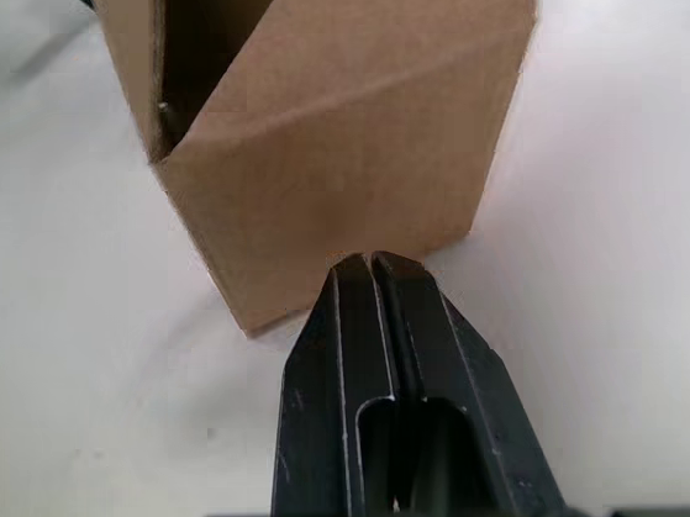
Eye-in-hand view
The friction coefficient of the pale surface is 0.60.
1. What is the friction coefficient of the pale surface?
The friction coefficient of the pale surface is 0.60.
2. Checking: how far is the box seen at 338,140 from my camera right now? No need to be exact. Say it as you would aloud.
three inches
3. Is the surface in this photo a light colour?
Yes, the surface is whitish.
4. What's nearer the camera in this picture, the spot at 419,216 or the spot at 385,111?
the spot at 385,111
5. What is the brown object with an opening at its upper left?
A cardboard box
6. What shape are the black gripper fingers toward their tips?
They taper, getting narrower toward the tips.
